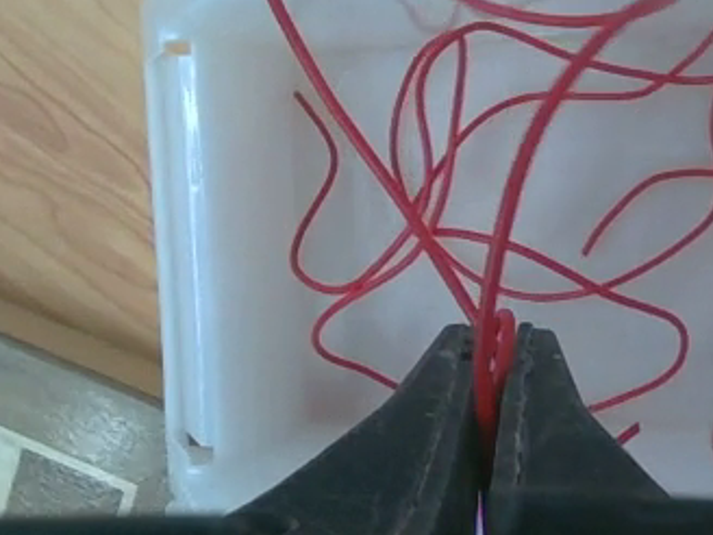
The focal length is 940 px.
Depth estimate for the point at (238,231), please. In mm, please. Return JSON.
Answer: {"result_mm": 222}
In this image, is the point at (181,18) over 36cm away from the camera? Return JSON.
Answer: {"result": false}
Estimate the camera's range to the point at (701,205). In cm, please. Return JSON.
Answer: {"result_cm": 22.1}
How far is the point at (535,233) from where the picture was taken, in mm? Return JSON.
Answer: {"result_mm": 235}
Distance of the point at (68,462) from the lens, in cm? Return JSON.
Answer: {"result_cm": 26.0}
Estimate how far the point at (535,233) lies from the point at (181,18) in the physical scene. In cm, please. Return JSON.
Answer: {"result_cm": 9.8}
